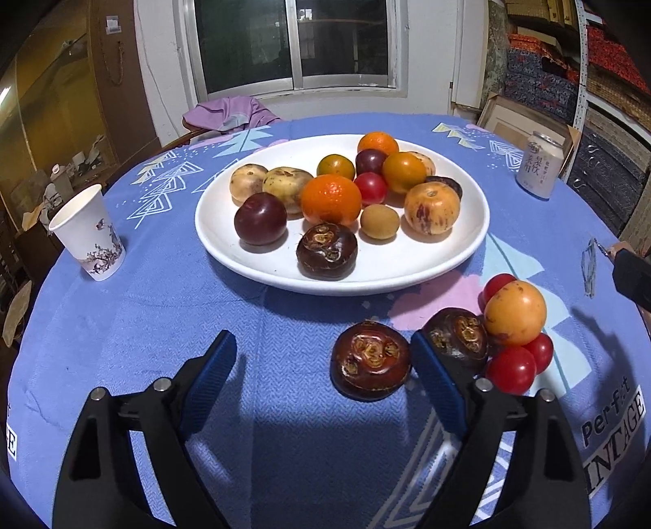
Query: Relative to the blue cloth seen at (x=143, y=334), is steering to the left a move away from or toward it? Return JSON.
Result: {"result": "toward"}
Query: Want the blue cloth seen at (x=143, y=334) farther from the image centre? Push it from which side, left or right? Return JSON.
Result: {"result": "right"}
